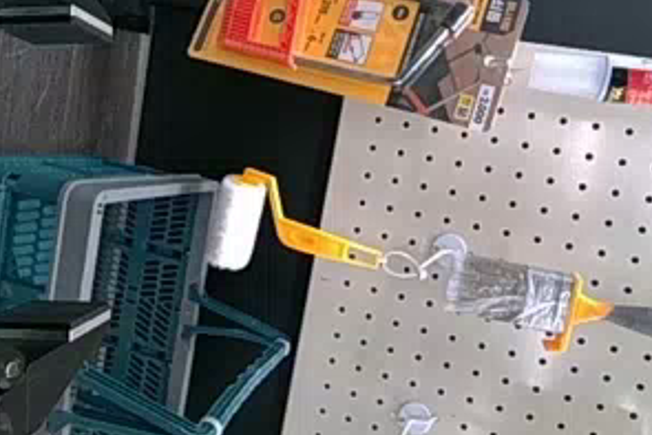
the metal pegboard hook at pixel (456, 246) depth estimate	47.6 cm
